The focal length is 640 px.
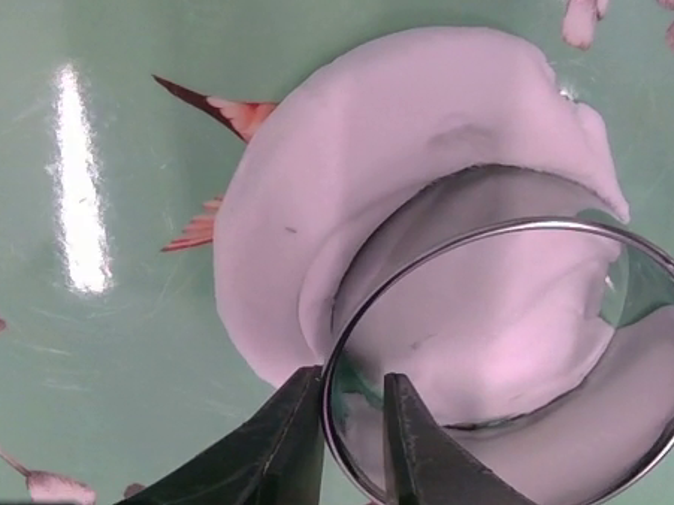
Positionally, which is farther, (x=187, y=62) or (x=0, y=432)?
(x=0, y=432)

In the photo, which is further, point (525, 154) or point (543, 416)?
point (543, 416)

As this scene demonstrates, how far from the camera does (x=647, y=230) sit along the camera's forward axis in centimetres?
15.0

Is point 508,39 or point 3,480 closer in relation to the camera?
point 508,39

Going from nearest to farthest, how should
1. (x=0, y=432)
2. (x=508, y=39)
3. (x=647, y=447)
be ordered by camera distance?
(x=508, y=39) < (x=647, y=447) < (x=0, y=432)

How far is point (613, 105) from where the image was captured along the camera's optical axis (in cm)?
13.5

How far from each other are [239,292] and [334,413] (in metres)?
0.04

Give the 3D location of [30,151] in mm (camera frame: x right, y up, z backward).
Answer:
(-64, 21, -140)

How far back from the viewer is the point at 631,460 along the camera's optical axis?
149 mm

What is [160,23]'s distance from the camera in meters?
0.13

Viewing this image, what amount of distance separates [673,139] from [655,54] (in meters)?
0.02

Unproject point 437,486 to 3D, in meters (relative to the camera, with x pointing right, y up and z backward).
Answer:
(0.013, -0.030, -0.079)

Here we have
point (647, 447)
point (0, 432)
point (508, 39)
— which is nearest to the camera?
point (508, 39)

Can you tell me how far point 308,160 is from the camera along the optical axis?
0.14 m

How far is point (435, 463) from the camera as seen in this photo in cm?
8.7

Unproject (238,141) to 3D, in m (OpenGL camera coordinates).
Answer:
(-0.020, 0.023, -0.139)

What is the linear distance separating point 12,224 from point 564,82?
0.12 m

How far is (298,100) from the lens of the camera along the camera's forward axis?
131 millimetres

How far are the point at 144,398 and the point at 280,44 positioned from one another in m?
0.10

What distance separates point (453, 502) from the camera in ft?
0.24

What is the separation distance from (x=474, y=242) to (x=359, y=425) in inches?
2.00

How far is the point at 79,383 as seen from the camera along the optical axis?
0.17m

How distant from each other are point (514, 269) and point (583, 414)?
0.150 feet
